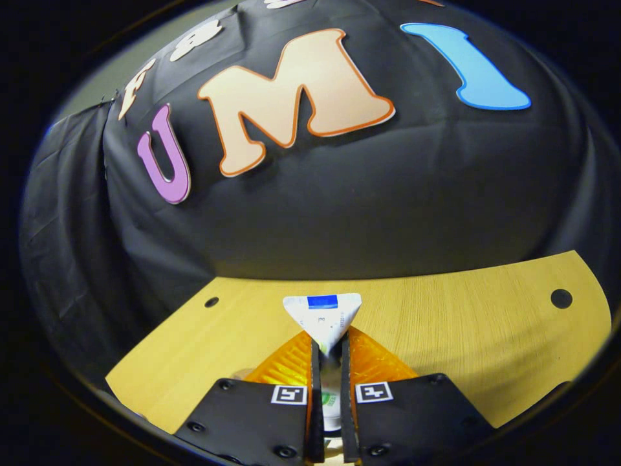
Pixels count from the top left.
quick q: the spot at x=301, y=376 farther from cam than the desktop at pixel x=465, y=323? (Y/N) N
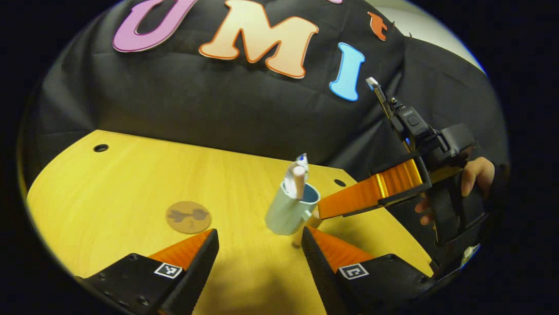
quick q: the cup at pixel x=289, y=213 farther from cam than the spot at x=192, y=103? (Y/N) N
